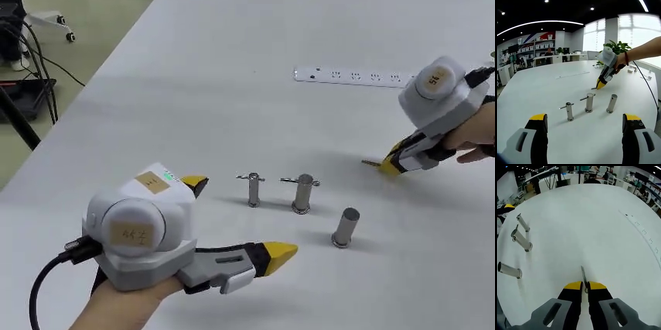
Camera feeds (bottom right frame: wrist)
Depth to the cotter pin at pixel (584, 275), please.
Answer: About 0.127 m.
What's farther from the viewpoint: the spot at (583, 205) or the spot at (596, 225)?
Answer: The spot at (583, 205).
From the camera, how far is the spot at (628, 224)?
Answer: About 0.192 m.
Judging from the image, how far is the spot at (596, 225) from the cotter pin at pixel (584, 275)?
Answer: About 0.131 m.
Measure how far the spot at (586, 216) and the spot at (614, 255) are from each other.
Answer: About 0.134 m.
